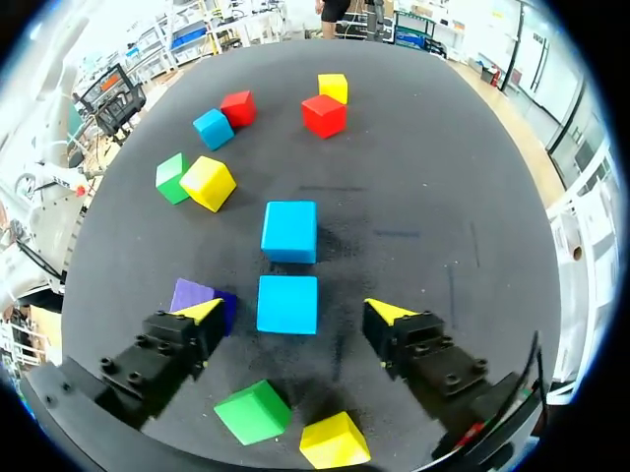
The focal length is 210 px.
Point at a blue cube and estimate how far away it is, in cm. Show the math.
Position in the image: (287, 304)
Edges: (257, 304), (317, 306)
Size in pixels = sqrt((317 - 257)^2 + (306 - 304)^2) = 60 px
Physical size ≈ 3.0 cm
Depth = focal length * physical size / size in pixels = 210 * 3.0 / 60 = 10.5 cm
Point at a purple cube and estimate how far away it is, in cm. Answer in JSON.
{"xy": [192, 296], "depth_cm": 10.4}
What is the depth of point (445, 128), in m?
0.185
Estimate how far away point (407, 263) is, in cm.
13.0
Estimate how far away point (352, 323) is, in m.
0.118
